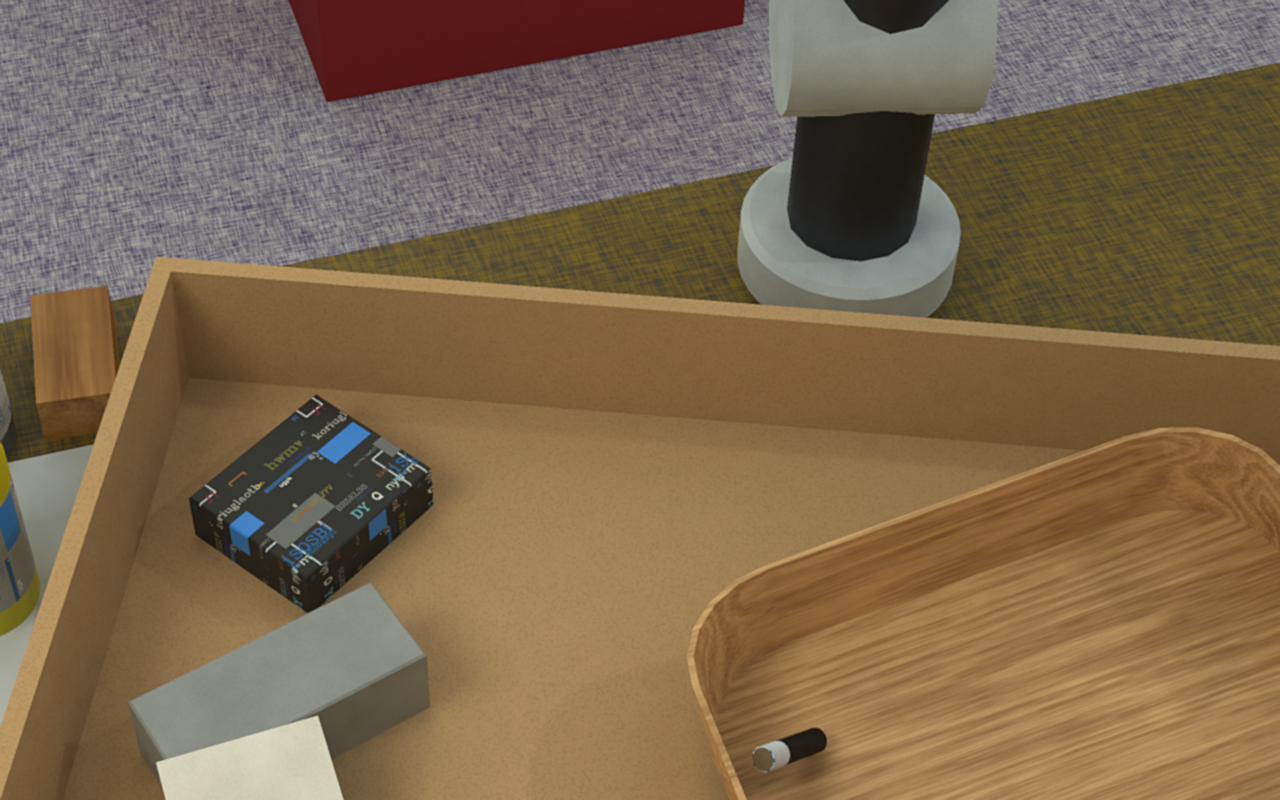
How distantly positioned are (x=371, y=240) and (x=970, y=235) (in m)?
1.05

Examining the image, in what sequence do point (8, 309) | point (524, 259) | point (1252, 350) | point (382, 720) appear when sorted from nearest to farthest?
point (382, 720)
point (1252, 350)
point (524, 259)
point (8, 309)

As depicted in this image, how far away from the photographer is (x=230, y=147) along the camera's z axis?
86.30 inches

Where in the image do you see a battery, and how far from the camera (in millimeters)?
[789, 749], 878 millimeters

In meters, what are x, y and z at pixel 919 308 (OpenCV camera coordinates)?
(0.140, -0.046, 1.096)

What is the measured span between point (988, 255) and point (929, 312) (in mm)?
62

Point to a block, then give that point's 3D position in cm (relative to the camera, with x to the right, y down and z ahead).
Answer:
(73, 359), at (-26.8, -1.9, 103.8)

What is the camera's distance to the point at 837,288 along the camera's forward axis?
1.08 metres

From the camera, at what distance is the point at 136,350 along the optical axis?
976 millimetres

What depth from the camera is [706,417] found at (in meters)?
1.05

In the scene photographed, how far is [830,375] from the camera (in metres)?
1.03

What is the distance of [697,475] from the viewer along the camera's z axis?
1.03 metres

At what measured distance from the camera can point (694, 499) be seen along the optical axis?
1.02 m

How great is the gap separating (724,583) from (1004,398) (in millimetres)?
162

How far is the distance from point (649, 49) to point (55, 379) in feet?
4.50

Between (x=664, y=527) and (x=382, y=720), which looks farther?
(x=664, y=527)

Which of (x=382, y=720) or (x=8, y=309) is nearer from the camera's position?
(x=382, y=720)

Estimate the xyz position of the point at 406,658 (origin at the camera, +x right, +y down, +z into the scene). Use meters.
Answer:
(-0.097, 0.107, 0.907)

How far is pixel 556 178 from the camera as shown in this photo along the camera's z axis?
217.7 cm
